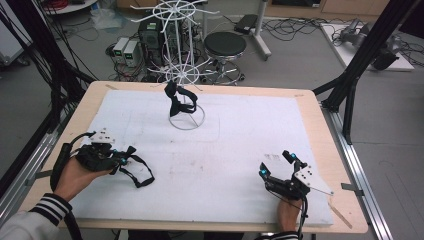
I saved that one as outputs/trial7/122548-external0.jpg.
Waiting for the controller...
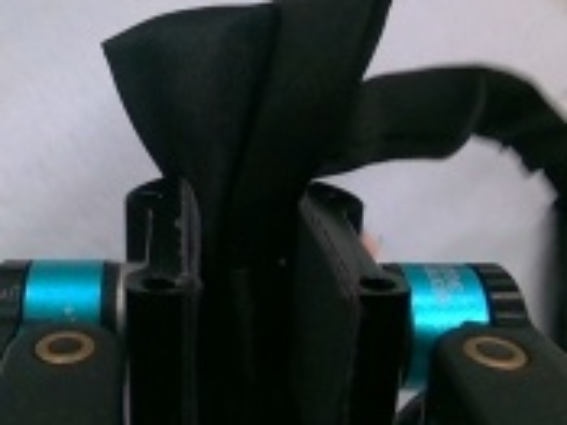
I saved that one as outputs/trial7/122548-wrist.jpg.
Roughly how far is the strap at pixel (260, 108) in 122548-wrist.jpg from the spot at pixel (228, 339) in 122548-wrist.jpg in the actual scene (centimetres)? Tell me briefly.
Around 3.0 centimeters.

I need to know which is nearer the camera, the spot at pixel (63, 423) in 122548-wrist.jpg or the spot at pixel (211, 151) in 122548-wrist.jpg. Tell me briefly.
The spot at pixel (63, 423) in 122548-wrist.jpg is closest.

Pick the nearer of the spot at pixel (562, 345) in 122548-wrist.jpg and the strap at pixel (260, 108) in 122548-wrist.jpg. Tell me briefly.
Going with the strap at pixel (260, 108) in 122548-wrist.jpg.

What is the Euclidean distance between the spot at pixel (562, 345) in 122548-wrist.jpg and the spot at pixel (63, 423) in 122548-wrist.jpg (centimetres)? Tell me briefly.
It comes to 14.1 centimeters.

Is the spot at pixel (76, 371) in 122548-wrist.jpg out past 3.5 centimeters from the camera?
yes

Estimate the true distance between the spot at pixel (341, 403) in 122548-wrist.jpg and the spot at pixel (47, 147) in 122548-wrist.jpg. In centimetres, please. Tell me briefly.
About 11.8 centimeters.

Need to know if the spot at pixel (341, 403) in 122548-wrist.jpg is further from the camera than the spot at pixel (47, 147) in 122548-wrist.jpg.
no

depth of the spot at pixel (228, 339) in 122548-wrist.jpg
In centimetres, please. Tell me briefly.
Around 9.3 centimeters.

